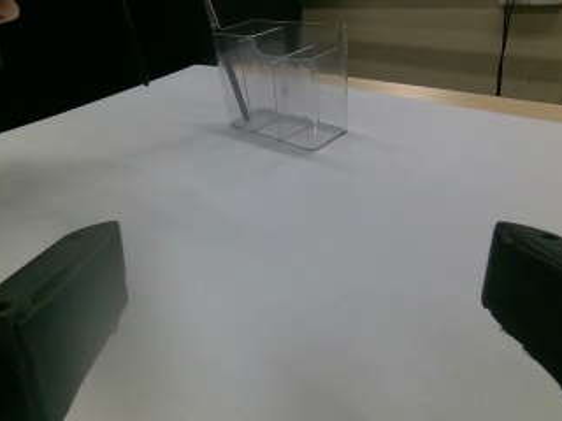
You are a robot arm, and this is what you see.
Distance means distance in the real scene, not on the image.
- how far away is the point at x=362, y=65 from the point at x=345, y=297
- 1.545 m.
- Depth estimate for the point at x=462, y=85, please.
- 1.389 m.
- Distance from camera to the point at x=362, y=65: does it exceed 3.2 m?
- No.
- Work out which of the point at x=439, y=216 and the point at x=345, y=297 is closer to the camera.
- The point at x=345, y=297.
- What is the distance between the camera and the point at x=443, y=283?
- 0.215 m.
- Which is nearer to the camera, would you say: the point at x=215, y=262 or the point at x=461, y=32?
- The point at x=215, y=262.
